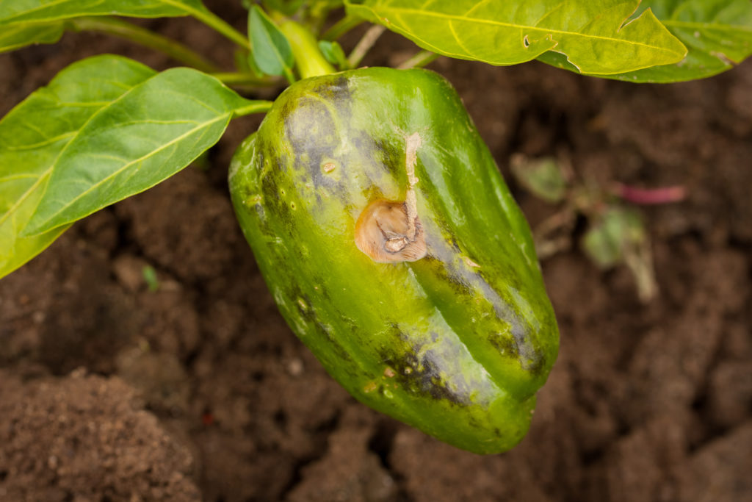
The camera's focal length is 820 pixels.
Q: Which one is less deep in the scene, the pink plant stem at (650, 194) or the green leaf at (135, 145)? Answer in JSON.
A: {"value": "green leaf"}
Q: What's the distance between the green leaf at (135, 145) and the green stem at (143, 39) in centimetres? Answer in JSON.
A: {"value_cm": 5.7}
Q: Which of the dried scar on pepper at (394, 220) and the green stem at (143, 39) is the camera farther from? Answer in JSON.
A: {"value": "green stem"}
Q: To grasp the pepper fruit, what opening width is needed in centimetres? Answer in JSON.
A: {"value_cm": 5.9}
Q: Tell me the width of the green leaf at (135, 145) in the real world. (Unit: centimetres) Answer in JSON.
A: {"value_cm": 2.8}
